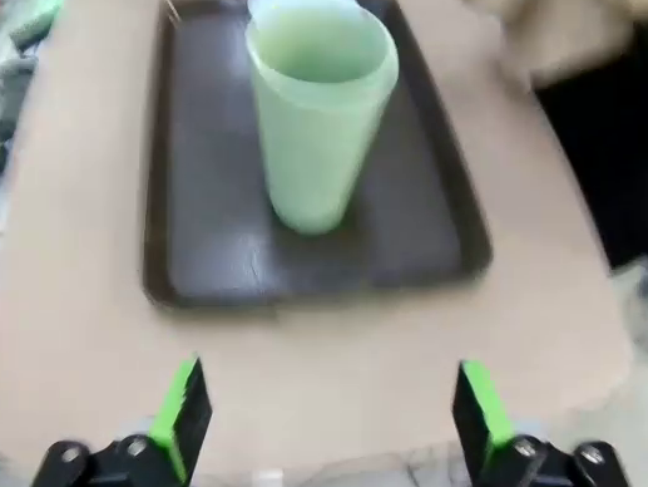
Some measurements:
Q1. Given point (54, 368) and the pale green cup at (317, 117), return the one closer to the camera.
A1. the pale green cup at (317, 117)

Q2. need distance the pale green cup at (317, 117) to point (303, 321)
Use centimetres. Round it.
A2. 16 centimetres

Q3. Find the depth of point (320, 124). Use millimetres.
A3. 261 millimetres

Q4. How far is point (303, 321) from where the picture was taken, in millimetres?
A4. 347 millimetres

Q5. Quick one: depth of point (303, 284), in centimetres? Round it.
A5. 36 centimetres

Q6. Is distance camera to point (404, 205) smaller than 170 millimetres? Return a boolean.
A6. false

